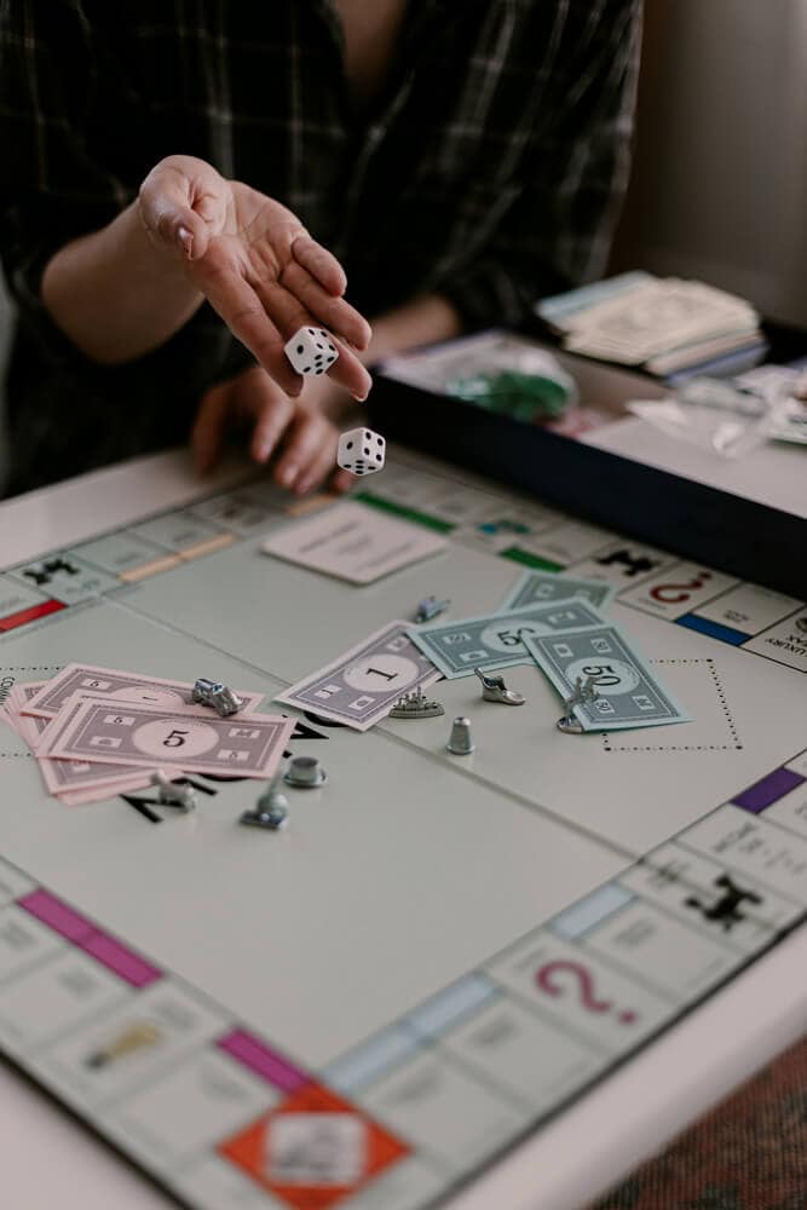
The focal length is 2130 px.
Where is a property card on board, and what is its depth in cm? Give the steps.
Pixel: (352, 543)
Edge pixels: (265, 541), (447, 543)
Size in the image = √((447 − 265)² + (543 − 541)²) = 182 px
Physical size ≈ 8.6 cm
Distance = focal length × physical size ÷ size in the image = 2130 × 8.6 ÷ 182 = 100.6 cm
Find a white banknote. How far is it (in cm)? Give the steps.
Pixel: (364, 679)
Edge pixels: (277, 701), (422, 655)
Size in the image = √((422 − 277)² + (701 − 655)²) = 152 px
Physical size ≈ 6.4 cm
Distance = focal length × physical size ÷ size in the image = 2130 × 6.4 ÷ 152 = 89.7 cm
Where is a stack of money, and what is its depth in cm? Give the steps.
Pixel: (559, 651)
Edge pixels: (411, 629), (687, 714)
Size in the image = √((687 − 411)² + (714 − 629)²) = 289 px
Physical size ≈ 12.4 cm
Distance = focal length × physical size ÷ size in the image = 2130 × 12.4 ÷ 289 = 91.4 cm
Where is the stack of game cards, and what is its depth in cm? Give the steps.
Pixel: (657, 326)
Edge pixels: (536, 309), (764, 340)
Size in the image = √((764 − 536)² + (340 − 309)²) = 230 px
Physical size ≈ 12.6 cm
Distance = focal length × physical size ÷ size in the image = 2130 × 12.6 ÷ 230 = 116.7 cm
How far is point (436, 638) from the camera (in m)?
0.920
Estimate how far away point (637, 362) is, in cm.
112.2
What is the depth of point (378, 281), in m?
1.243
